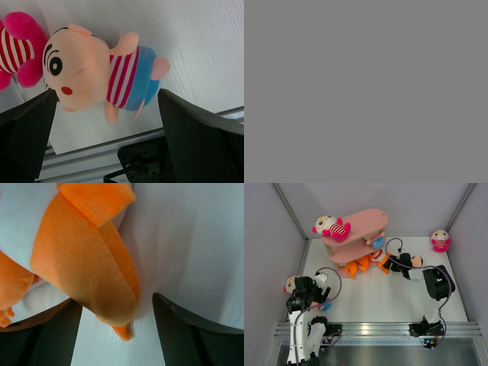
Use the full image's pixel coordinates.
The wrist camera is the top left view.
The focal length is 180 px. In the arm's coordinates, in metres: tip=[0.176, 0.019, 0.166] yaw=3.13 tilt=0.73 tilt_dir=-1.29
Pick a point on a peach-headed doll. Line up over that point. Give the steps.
Peach-headed doll: pixel (94, 72)
Where the gripper would land: (124, 74)
Offset right in the picture ~ -0.034 m
Offset up in the picture ~ 0.004 m
Picture right, in the arm's axes = (cos(yaw), sin(yaw)) = (cos(3.13), sin(3.13)) = (-1.000, 0.012)
Picture up, in the arm's axes = (-sin(yaw), cos(yaw)) = (-0.012, -1.000)
Move = offset right * picture right + offset up * picture up = -0.034 * (-1.000, 0.012) + 0.004 * (-0.012, -1.000) = (0.034, -0.004) m
Goal = tip + move = (0.176, 0.019) + (0.034, -0.004) = (0.210, 0.015) m
Distance to move = sqrt(0.034**2 + (-0.004)**2) = 0.034 m
Lined up before moving (within 0.02 m)? 0.034 >= 0.02, so no
